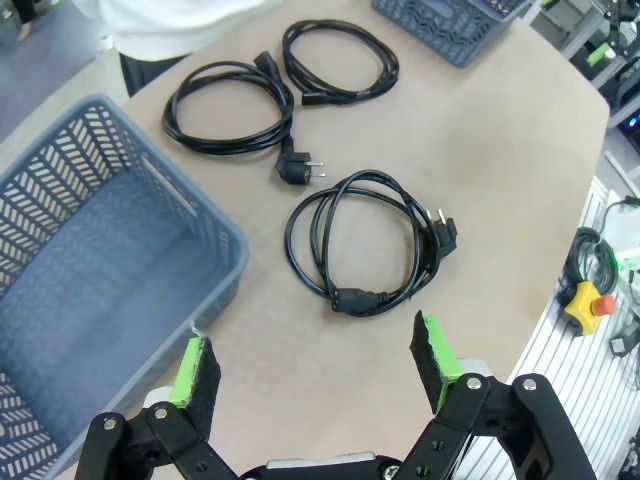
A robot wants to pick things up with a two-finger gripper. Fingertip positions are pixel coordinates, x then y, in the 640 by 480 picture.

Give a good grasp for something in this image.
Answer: [[399, 264], [428, 294]]

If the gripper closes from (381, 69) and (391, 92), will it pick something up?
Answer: No

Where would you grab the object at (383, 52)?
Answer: [[373, 71], [402, 81]]

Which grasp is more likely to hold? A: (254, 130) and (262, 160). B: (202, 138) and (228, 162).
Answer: A

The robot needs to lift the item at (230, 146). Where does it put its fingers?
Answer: [[266, 124], [300, 122]]

